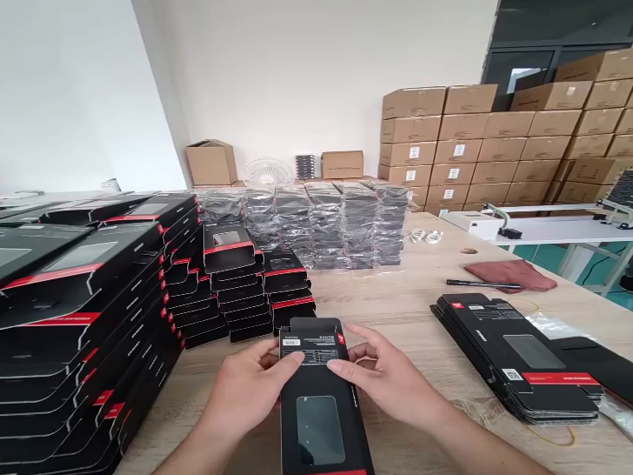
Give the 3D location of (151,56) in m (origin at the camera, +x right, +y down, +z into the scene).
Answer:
(-1.010, -1.465, 1.700)

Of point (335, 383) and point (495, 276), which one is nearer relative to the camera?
point (335, 383)

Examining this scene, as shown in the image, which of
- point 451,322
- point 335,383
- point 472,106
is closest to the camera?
point 335,383

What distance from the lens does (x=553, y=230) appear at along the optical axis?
1.163 meters

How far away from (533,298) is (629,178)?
43.93 inches

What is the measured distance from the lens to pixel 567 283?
0.657m

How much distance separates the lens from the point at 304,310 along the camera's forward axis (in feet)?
1.591

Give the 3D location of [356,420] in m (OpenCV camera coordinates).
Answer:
(0.041, 0.255, 0.285)

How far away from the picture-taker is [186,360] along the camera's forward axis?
0.433 metres

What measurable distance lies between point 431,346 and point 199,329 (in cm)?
39.2

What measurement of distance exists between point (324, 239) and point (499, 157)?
2.378 metres

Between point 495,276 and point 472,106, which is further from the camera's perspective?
point 472,106

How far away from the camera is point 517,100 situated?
2488mm

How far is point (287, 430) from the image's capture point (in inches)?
10.41

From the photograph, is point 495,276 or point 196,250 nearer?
point 196,250

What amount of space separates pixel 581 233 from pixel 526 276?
75.1 cm

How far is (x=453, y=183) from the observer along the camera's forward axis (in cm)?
243.4

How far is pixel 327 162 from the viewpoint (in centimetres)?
237.5

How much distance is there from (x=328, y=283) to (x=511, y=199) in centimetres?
270.7

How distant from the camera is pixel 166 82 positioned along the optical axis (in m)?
1.812

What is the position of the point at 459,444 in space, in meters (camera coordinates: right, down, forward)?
(0.127, 0.244, 0.244)

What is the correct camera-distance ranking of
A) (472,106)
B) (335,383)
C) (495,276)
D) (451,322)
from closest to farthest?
1. (335,383)
2. (451,322)
3. (495,276)
4. (472,106)

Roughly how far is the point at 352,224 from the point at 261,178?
1.138 m
